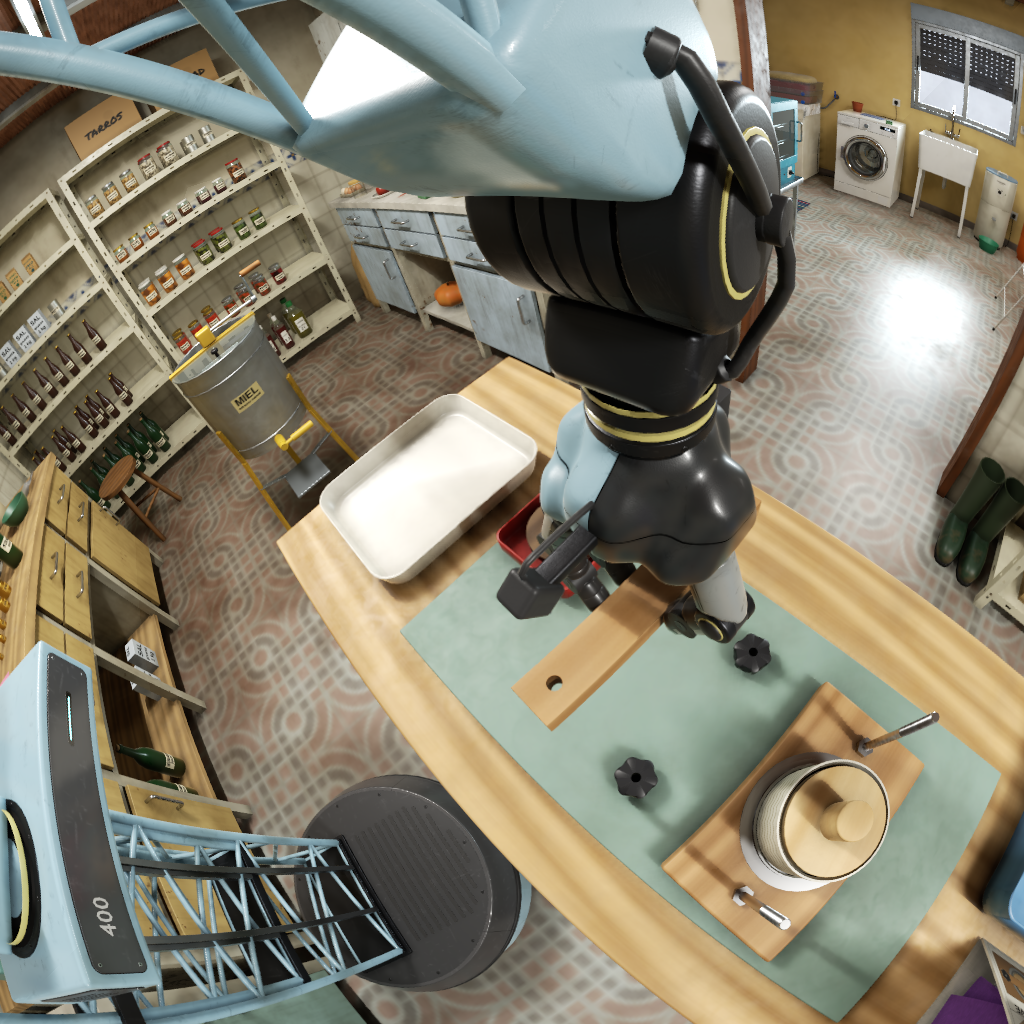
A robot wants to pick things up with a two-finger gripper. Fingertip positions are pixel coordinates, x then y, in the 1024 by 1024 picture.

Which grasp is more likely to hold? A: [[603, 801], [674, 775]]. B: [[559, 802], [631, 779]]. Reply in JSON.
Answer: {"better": "A", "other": "finger_hits_object"}

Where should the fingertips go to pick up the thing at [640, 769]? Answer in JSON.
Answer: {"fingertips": [[604, 774], [665, 782]]}

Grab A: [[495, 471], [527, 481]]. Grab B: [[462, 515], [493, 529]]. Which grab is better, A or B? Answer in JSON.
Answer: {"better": "B", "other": "off_balance"}

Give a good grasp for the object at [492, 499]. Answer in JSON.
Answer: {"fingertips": [[446, 529], [482, 539]]}

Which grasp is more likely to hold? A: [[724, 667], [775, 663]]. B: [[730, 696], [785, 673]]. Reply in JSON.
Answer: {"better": "A", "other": "slips"}

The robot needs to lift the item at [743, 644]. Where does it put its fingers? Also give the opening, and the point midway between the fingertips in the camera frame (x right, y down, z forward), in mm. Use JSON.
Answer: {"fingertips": [[727, 642], [772, 673]], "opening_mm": 67, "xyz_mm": [275, 169, 492]}

